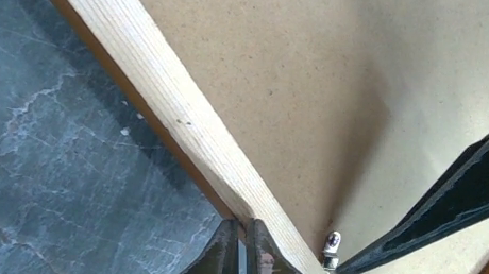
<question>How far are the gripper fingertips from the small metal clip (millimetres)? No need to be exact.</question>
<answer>51 mm</answer>
